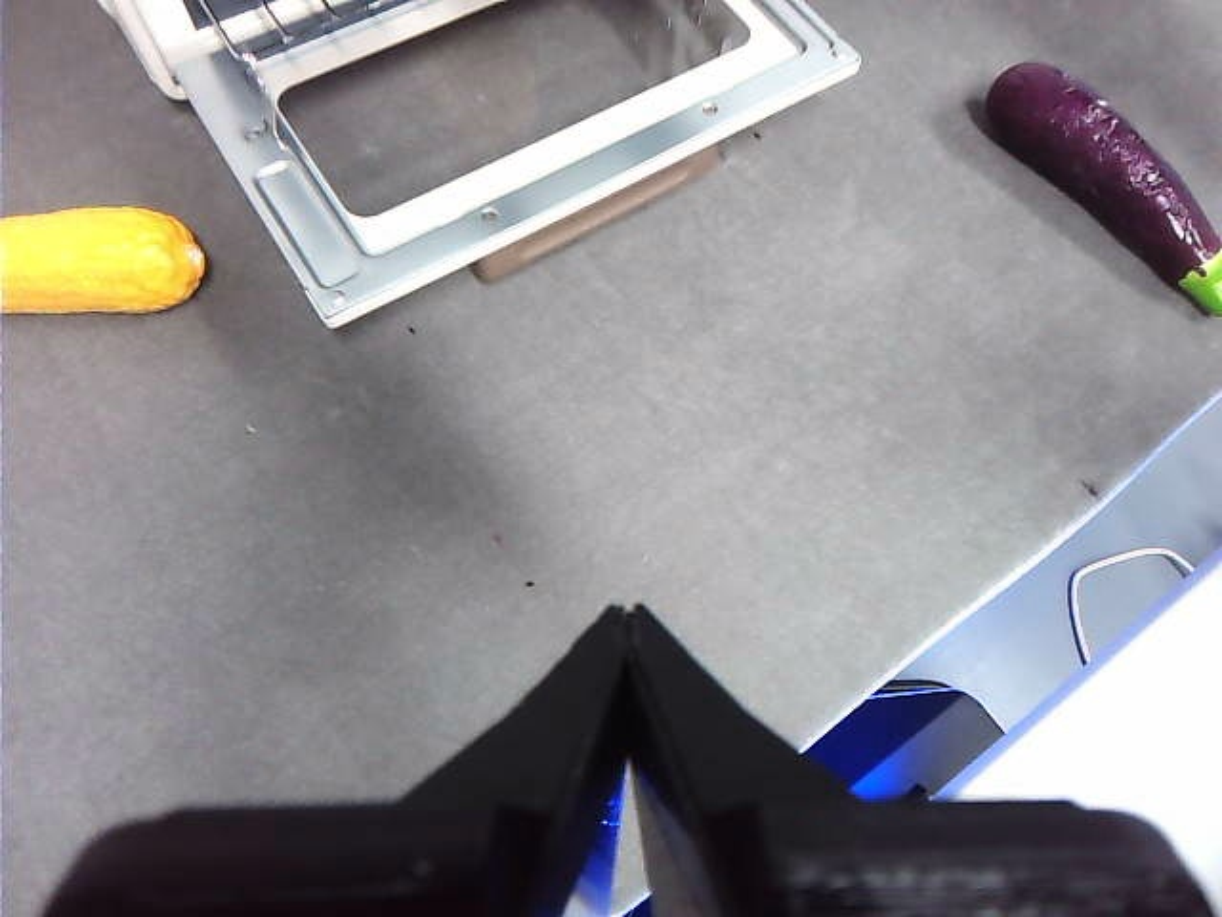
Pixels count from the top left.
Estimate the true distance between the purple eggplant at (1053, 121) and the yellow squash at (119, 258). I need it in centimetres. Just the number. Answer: 45.2
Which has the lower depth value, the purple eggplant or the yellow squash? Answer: yellow squash
